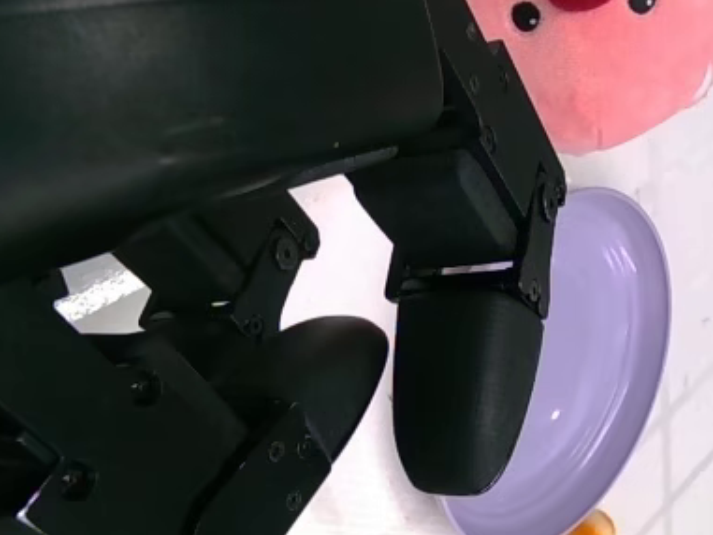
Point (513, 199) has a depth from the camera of 0.119 metres.
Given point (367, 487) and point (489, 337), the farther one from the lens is point (367, 487).
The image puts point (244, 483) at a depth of 0.099 metres.
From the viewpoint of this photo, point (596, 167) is 0.397 metres away.
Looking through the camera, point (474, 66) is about 0.116 metres away.
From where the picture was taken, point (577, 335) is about 0.418 metres away.
